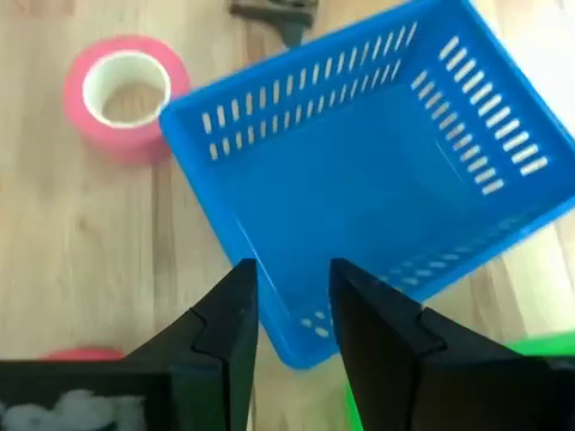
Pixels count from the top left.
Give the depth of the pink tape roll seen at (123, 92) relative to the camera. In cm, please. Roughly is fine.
About 21 centimeters

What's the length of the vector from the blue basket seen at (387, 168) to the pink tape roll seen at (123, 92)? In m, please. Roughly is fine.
About 0.15 meters

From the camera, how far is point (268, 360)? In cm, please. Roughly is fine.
About 19 centimeters

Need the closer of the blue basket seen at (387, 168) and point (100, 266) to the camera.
Point (100, 266)

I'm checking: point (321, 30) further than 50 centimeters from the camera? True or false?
False

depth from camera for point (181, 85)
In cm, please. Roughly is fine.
About 19 centimeters

